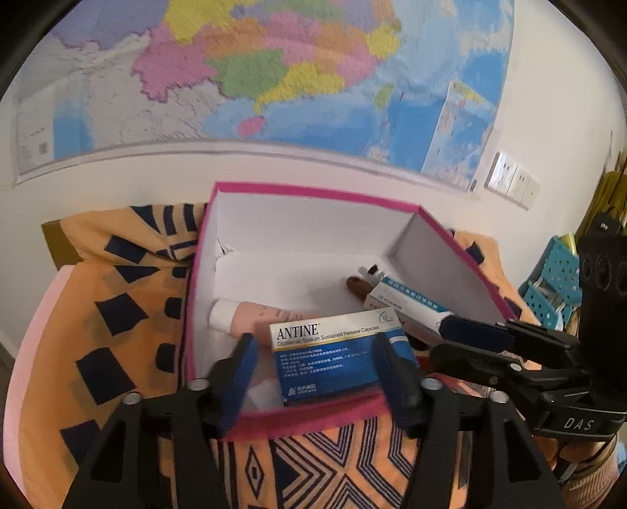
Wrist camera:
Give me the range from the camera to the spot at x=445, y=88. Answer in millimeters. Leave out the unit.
248
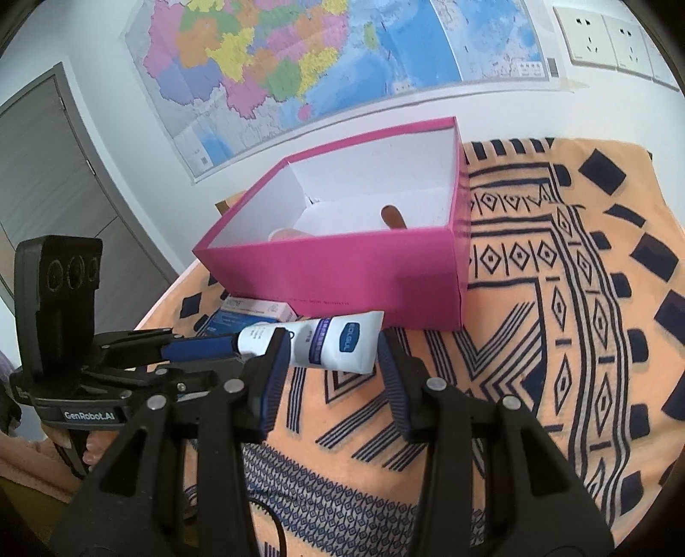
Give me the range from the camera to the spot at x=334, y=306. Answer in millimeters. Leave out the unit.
241
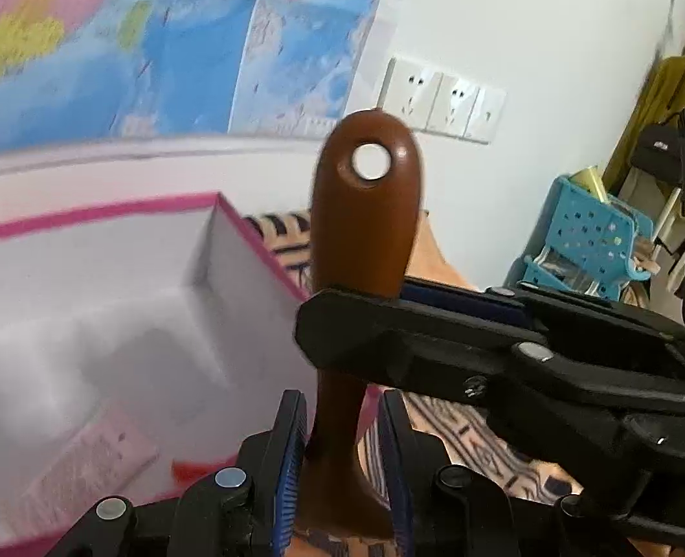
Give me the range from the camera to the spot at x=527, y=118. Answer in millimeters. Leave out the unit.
608
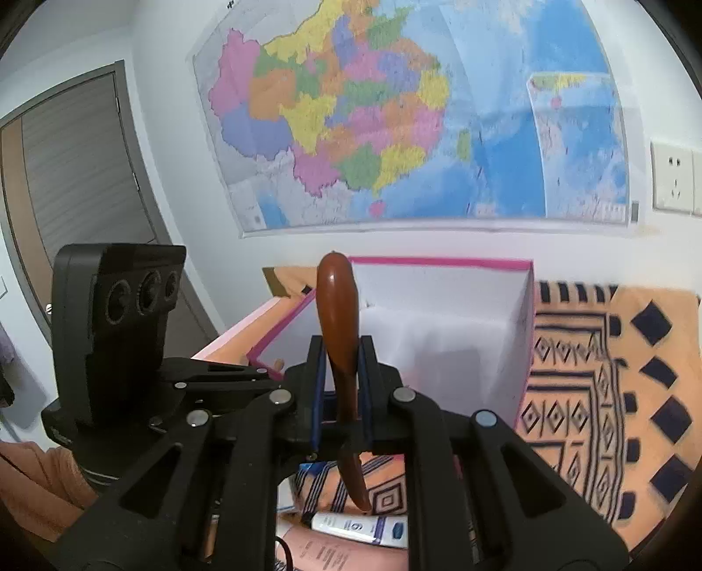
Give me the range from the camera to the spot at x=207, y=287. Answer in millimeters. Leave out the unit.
1345
